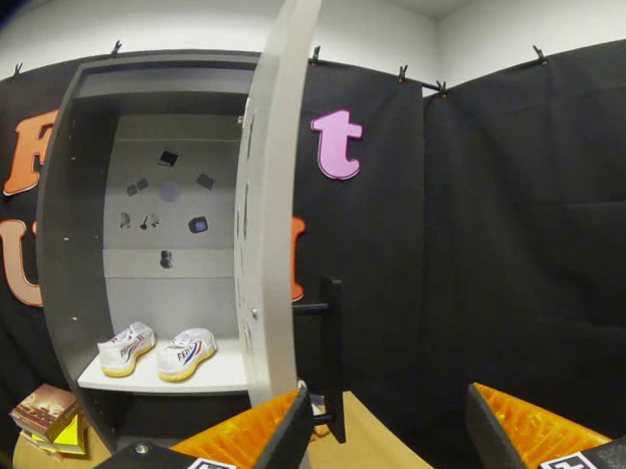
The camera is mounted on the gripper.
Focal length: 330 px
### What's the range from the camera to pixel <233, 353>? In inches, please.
24.9 inches or so.

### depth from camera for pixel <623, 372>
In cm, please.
Approximately 45.3 centimetres.

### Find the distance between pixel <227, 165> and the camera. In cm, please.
It's roughly 76.5 centimetres from the lens.

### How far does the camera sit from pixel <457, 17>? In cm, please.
That's 144.9 centimetres.

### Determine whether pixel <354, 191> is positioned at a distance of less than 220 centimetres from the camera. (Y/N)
Y.

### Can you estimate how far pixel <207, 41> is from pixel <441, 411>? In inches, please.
83.9 inches or so.

